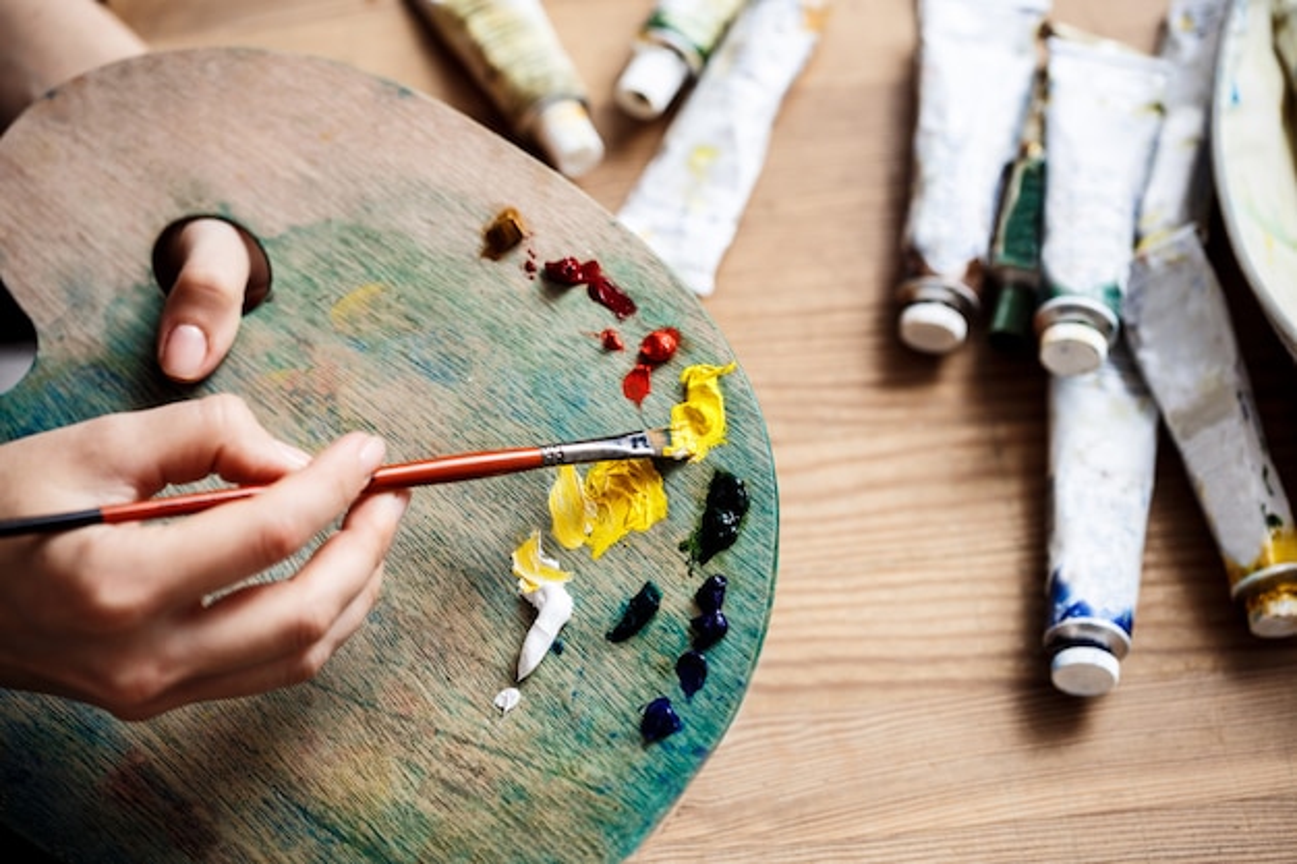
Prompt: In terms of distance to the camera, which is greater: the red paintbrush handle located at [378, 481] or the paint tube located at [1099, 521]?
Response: The paint tube.

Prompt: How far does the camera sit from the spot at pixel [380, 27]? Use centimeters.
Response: 65.6 centimeters.

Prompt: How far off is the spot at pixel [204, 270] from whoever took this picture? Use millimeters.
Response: 492 millimeters.

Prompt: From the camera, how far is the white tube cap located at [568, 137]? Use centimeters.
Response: 60.7 centimeters.

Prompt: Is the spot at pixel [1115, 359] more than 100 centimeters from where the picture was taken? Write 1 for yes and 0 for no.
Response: 0

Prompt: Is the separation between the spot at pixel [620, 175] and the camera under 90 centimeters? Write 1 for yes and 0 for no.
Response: 1

